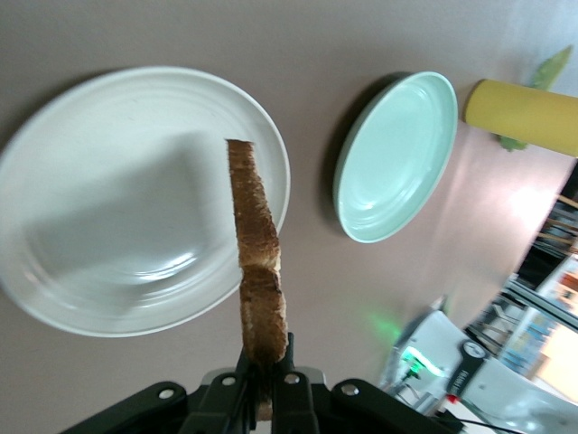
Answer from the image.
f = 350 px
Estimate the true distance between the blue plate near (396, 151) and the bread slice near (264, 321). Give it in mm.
342
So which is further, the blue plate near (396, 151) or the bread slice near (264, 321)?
blue plate
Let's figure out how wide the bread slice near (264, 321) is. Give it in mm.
16
